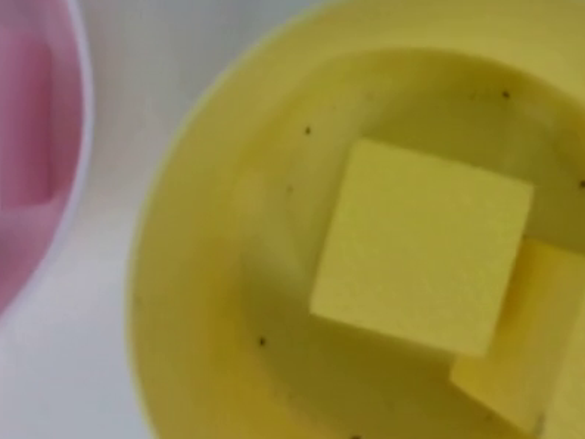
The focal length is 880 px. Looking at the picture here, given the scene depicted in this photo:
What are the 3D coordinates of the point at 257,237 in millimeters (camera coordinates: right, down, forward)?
(-9, 4, 215)

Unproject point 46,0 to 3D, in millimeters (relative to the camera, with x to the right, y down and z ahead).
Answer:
(-57, -51, 211)

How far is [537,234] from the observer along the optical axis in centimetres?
21.8

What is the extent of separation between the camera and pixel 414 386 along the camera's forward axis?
0.22 m

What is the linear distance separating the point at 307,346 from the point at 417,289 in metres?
0.04

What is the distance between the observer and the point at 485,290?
0.19 metres

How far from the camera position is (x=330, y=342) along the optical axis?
219mm

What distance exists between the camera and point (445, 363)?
219 millimetres

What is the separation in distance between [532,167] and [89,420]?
0.402 ft

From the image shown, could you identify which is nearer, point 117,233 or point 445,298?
point 445,298

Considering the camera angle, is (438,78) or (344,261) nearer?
(344,261)

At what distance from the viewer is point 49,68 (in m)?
0.21

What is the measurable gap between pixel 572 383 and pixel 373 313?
4.4 centimetres

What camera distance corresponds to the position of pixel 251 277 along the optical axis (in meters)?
0.22

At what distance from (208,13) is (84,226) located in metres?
0.06

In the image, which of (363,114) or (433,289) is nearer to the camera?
(433,289)

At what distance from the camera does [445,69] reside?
0.690ft
